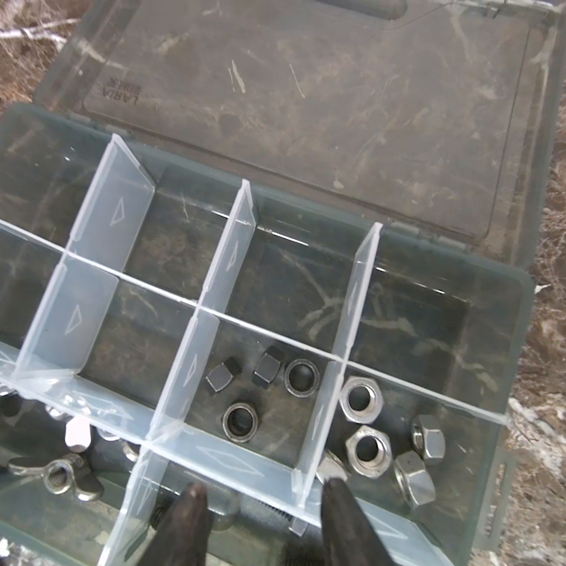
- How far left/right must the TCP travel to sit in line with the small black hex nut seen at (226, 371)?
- 2.0 cm left
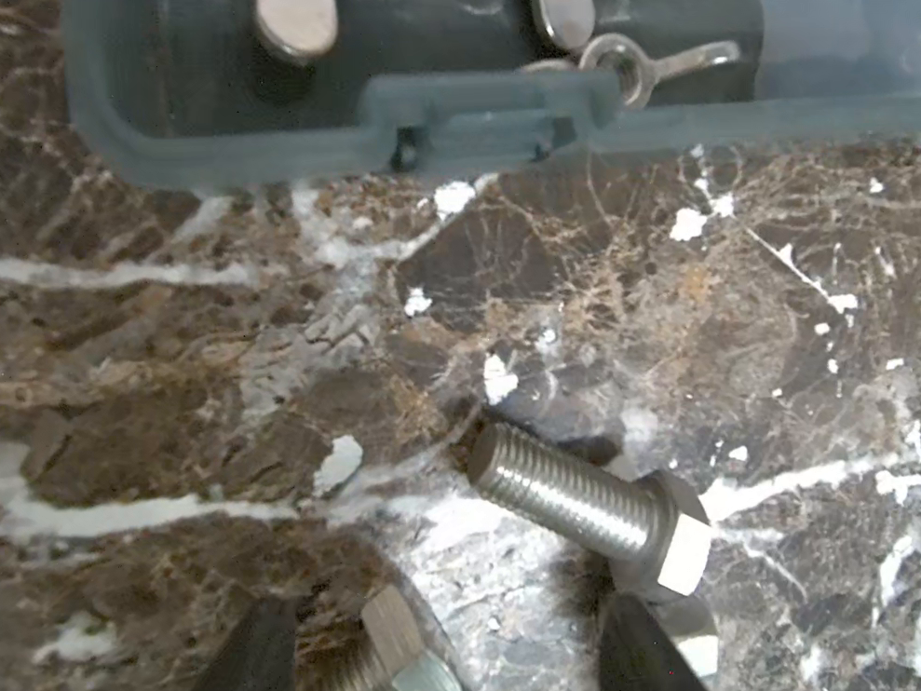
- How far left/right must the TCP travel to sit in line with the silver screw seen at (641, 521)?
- 4.3 cm right
